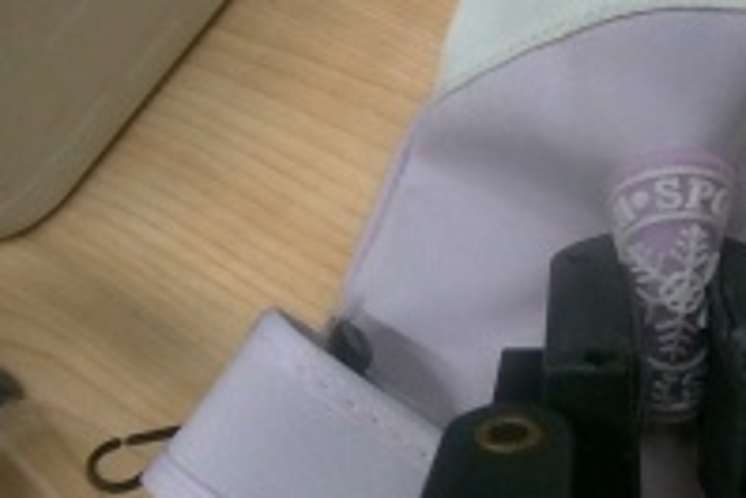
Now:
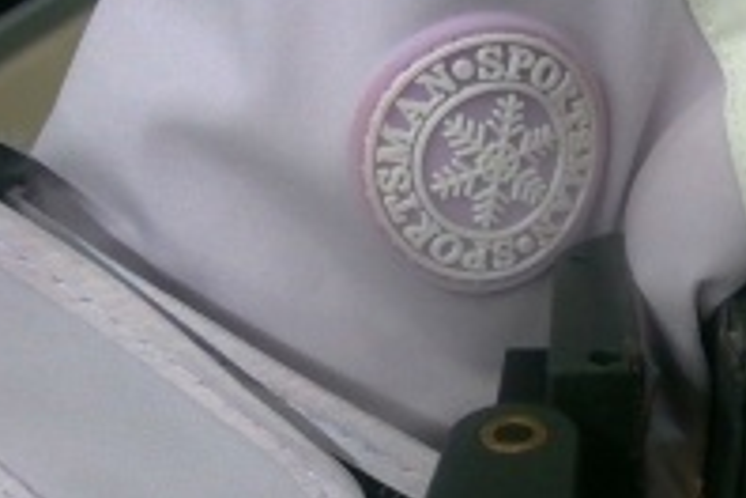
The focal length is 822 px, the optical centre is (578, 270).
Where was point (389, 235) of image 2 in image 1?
out of view
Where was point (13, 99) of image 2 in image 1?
out of view
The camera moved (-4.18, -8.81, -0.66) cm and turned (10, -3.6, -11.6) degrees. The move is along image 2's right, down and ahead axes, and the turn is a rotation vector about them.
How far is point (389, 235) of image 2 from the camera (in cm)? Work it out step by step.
Same point in image 1: out of view, so can't triangulate
Estimated depth ≈ 9.1 cm
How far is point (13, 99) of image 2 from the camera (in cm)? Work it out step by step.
Same point in image 1: out of view, so can't triangulate
Estimated depth ≈ 29.8 cm
